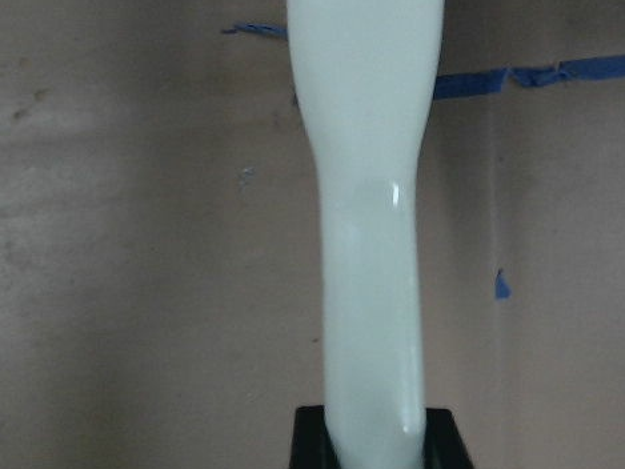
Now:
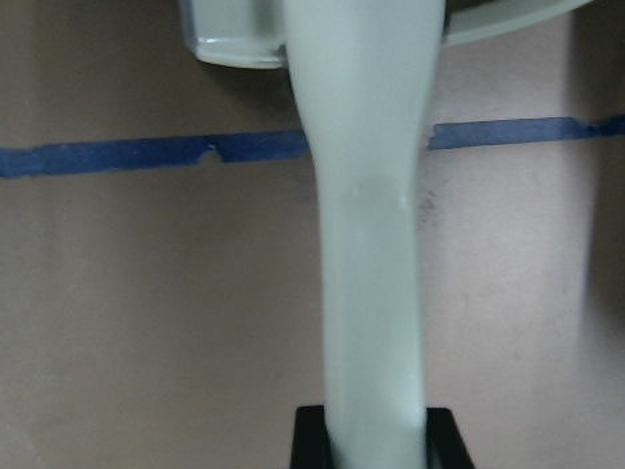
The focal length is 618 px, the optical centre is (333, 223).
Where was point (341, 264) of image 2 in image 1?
moved
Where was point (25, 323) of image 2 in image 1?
out of view
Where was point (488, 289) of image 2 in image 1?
out of view
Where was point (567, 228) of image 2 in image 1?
out of view
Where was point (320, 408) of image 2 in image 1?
on the gripper
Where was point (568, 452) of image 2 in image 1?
out of view
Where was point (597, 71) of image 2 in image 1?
out of view
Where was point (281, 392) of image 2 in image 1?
out of view
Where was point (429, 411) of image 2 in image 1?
on the gripper
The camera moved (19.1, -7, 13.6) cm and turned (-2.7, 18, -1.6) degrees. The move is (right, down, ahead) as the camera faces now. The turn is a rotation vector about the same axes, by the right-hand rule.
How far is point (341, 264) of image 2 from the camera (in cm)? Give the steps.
Same point in image 1: it moved, so can't triangulate
Depth: about 14.1 cm
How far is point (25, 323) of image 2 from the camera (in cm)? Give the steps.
Same point in image 1: out of view, so can't triangulate
Depth: about 20.3 cm
